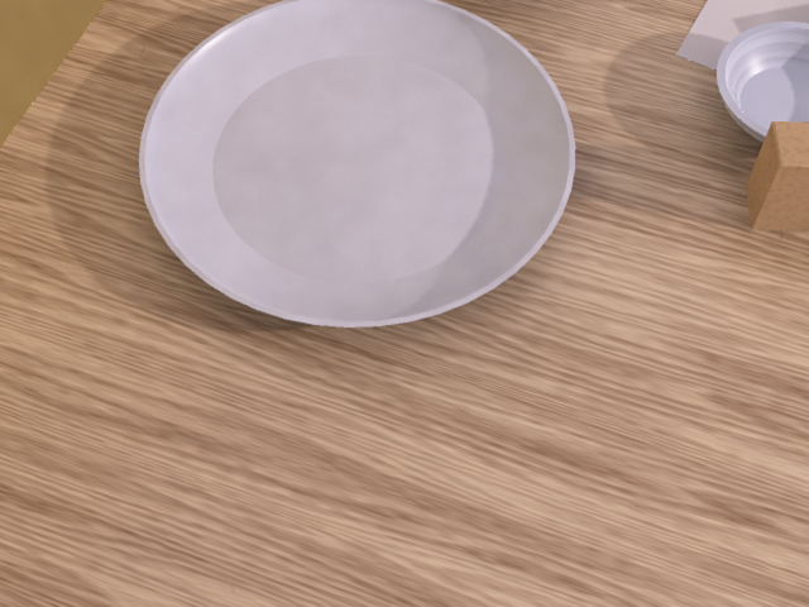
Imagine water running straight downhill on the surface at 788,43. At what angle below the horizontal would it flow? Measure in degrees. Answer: About 56°
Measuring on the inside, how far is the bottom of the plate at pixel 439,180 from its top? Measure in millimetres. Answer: About 15mm
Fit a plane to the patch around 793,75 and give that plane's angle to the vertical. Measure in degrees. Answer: About 90°
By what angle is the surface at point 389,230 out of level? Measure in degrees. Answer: About 0°
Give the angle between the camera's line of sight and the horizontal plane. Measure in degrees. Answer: About 58°
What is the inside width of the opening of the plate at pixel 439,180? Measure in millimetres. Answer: About 197mm
